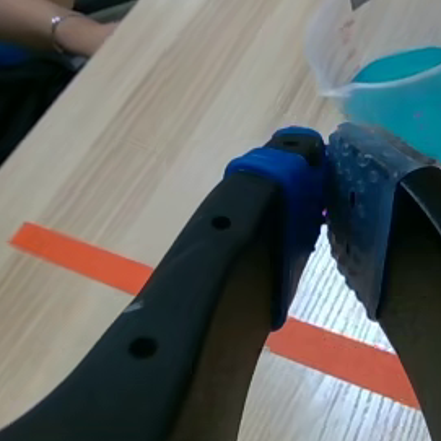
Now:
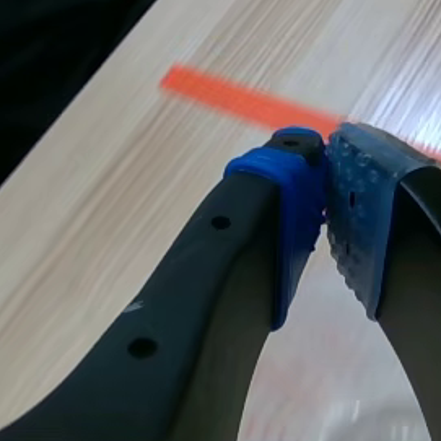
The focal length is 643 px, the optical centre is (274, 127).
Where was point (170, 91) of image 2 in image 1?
[19, 250]
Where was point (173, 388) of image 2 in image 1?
on the gripper
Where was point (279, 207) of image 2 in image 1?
on the gripper
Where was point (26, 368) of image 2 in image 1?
out of view
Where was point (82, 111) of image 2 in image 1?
out of view
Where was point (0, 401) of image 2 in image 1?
out of view
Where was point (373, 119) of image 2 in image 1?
hidden
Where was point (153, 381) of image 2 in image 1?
on the gripper
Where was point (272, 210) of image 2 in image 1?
on the gripper
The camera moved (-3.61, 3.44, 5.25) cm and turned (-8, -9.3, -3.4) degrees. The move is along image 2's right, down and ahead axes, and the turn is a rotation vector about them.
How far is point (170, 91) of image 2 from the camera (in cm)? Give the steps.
Match in image 1: (19, 250)
Lens distortion: small
Corrected for the turn = (19, 250) rotated by (8, 9.3, 3.4) degrees = (133, 144)
Disparity in y = 144 − 91 = 53 px
Pixels from centre = 144 − 127 = 17 px
Depth = (focal length × move down − pixels from centre × move ahead) ÷ disparity = (643 × 3.44 − 17 × 5.25) ÷ 53 = (2211.92 − 89.25) ÷ 53 = 2122.67 ÷ 53 = 40.1 cm
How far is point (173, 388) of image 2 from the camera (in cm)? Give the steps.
Match in image 1: it moves with the camera, so can't triangulate
Depth by eye ≈ 6.3 cm
